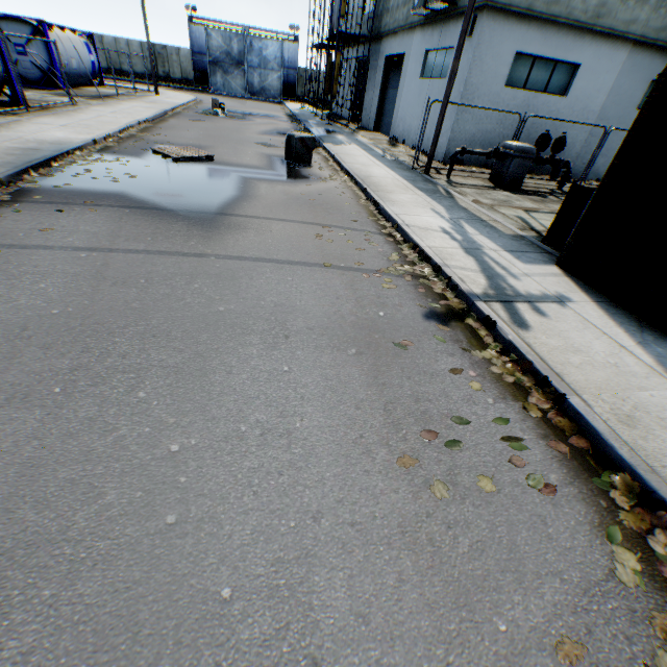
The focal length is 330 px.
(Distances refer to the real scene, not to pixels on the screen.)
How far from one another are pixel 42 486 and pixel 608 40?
65.8 feet

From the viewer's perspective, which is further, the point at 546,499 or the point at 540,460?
the point at 540,460

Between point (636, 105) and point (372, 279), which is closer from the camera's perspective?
point (372, 279)

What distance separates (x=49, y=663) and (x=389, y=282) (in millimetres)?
4825

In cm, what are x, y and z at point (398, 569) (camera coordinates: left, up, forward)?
(-40, -145, 205)

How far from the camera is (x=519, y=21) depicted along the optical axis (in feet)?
38.5

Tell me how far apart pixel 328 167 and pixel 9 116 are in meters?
10.7

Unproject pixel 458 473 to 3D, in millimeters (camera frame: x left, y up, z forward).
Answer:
(-987, -1111, 2643)

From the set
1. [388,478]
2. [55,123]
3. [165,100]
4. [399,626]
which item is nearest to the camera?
[399,626]

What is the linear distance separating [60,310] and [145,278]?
1005 mm

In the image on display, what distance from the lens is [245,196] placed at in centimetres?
786

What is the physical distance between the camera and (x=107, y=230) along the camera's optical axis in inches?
213

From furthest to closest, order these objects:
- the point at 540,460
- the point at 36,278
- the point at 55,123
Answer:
the point at 55,123 > the point at 36,278 > the point at 540,460

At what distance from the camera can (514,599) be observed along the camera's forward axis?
2004mm

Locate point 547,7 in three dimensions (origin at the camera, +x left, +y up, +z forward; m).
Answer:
(-7.40, 11.25, 11.52)

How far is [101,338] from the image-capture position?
338 cm

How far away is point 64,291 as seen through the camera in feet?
12.9

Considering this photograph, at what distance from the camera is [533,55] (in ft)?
41.1

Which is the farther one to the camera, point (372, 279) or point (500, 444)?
point (372, 279)

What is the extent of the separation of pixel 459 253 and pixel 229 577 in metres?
5.74

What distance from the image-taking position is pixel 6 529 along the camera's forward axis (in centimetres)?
197

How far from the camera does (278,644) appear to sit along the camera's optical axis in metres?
1.72

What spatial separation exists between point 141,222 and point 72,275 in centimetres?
203
